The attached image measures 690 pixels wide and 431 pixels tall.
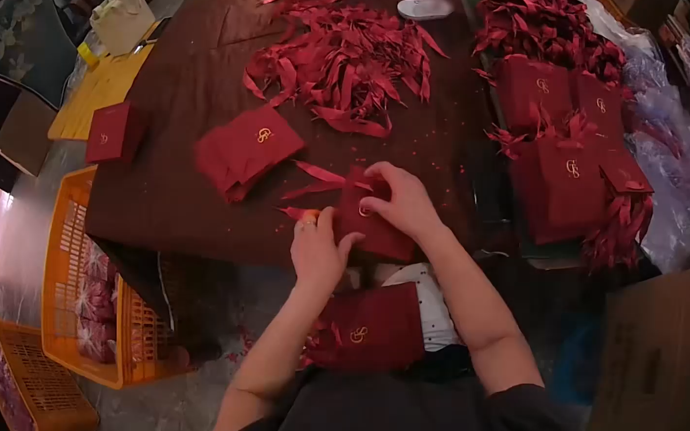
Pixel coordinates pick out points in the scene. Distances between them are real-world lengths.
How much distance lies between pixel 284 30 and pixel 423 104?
422mm

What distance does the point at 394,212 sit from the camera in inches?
17.22

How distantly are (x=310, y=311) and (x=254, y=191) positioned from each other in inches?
9.44

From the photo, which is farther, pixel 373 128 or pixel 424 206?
pixel 373 128

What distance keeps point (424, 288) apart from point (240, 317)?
70.1cm

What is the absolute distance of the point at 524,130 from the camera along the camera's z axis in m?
0.475

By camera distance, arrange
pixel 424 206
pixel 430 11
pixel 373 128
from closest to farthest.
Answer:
pixel 424 206 → pixel 373 128 → pixel 430 11

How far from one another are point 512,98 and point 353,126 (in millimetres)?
321

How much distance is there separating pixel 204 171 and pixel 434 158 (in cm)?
44.1

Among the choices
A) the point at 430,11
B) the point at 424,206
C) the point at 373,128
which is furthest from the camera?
the point at 430,11

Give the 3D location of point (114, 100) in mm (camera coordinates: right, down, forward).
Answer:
(-698, -338, 659)

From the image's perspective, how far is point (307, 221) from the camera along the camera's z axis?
454 mm

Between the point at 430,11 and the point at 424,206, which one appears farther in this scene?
the point at 430,11

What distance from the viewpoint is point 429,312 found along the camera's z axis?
1.713 feet

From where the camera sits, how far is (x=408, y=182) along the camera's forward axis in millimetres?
442

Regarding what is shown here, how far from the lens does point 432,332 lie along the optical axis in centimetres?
50.7

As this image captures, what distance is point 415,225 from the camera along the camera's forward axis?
422mm

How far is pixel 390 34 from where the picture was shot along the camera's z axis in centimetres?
59.0

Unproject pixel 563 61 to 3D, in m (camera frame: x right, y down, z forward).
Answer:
(0.584, -0.397, 0.558)

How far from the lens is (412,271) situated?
0.530m

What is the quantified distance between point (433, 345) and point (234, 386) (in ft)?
1.152

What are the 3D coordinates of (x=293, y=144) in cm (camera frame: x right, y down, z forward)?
(-9.6, -13.0, 53.9)
